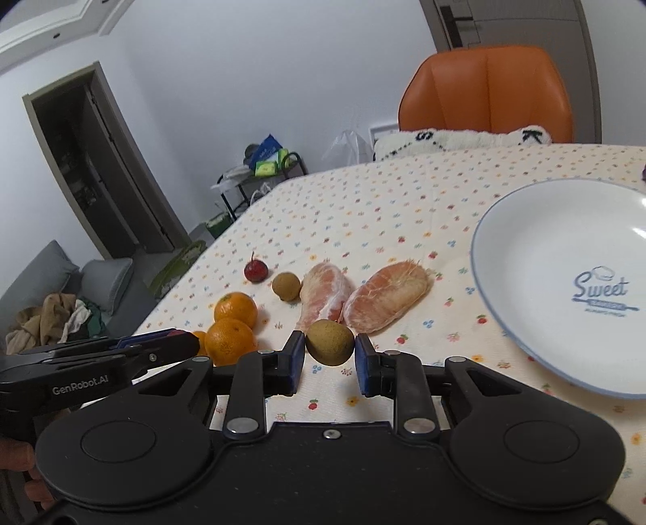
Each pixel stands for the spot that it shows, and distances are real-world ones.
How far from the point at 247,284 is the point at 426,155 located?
33.6cm

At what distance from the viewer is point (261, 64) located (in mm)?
1522

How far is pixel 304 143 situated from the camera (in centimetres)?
182.7

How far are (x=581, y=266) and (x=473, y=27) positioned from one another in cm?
153.2

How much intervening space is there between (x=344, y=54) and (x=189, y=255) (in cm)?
200.0

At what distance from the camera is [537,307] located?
0.542 feet

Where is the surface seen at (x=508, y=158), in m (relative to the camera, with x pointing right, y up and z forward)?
(0.245, 0.153, 0.350)

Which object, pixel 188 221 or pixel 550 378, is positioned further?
pixel 188 221

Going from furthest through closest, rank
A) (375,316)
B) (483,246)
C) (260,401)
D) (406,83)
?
(406,83) > (375,316) > (483,246) > (260,401)

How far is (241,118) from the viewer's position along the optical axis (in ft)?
6.027

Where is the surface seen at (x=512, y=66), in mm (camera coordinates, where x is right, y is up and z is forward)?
(425, 474, 498)

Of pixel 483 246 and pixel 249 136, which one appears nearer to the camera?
pixel 483 246

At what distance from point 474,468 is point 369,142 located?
1791mm

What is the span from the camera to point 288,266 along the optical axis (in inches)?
12.67

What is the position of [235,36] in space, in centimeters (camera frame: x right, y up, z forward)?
(-61.0, 145.8, 142.2)

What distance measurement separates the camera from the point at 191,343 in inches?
7.29

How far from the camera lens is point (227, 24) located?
1362 mm

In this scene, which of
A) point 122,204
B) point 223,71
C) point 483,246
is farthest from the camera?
point 122,204

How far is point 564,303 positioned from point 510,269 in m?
0.048

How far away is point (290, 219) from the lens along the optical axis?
16.47 inches

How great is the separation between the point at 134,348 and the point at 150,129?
2801 millimetres

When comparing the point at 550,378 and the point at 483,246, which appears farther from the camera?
the point at 483,246

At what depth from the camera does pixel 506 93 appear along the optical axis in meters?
0.549
